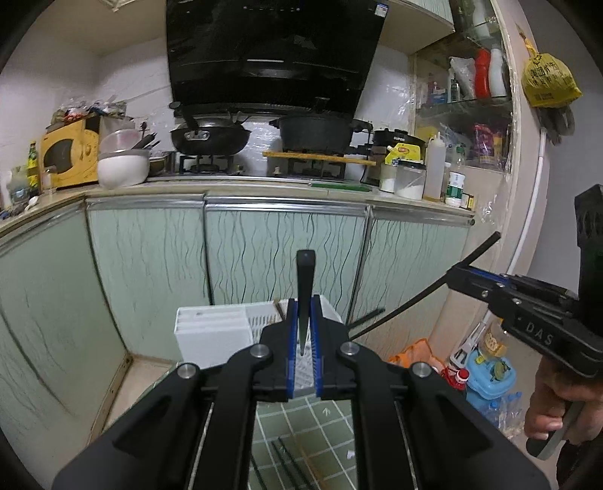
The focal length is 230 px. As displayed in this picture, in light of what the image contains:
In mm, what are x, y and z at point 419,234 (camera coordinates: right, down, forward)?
(371, -47, 661)

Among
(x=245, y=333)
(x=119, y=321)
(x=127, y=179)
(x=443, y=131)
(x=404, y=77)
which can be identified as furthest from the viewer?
(x=404, y=77)

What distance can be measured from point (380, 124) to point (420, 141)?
322mm

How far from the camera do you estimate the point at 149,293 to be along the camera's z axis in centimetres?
64.1

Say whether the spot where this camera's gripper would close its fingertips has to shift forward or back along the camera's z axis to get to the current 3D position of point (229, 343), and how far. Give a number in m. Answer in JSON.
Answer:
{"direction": "forward", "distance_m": 0.157}

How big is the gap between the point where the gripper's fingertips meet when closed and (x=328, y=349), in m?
0.051

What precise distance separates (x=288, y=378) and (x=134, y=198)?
68.4 cm

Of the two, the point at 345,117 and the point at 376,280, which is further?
the point at 345,117

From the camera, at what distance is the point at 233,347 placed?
290 millimetres

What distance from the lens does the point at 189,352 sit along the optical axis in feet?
0.903

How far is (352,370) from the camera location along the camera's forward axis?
0.070 metres

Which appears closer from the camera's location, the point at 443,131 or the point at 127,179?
the point at 127,179

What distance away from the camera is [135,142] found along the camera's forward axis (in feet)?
1.678

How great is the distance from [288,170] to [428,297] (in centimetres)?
72.0

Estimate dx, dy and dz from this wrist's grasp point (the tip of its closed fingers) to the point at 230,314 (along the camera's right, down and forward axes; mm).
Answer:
(-103, 59, 186)

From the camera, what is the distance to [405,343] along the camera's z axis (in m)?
0.847

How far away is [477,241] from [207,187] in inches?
35.11

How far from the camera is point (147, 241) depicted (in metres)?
0.578

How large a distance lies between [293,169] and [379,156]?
0.367 meters

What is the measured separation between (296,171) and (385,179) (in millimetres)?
346

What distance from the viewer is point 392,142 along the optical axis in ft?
2.777

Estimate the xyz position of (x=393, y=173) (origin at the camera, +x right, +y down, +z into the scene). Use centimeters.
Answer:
(31.5, -26.1, 71.9)

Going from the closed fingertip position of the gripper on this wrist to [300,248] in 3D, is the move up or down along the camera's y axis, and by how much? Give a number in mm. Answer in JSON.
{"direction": "up", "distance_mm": 39}

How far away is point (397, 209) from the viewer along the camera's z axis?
0.622m

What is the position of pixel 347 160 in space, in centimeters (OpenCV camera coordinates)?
(15.7, -30.3, 73.3)

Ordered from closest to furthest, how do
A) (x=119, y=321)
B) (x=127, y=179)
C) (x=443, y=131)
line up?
1. (x=127, y=179)
2. (x=119, y=321)
3. (x=443, y=131)
